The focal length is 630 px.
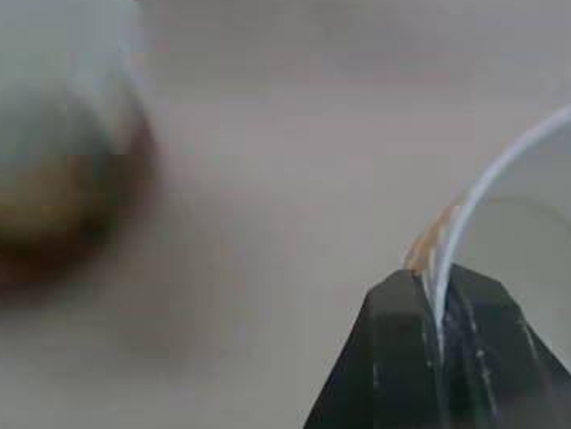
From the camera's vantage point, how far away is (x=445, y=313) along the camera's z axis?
0.074m

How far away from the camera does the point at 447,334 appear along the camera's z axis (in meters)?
0.071

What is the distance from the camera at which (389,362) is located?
0.215 feet

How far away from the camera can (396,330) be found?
0.229 ft

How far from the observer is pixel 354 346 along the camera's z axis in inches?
2.71

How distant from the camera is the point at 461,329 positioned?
0.227ft

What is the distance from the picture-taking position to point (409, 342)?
68 millimetres
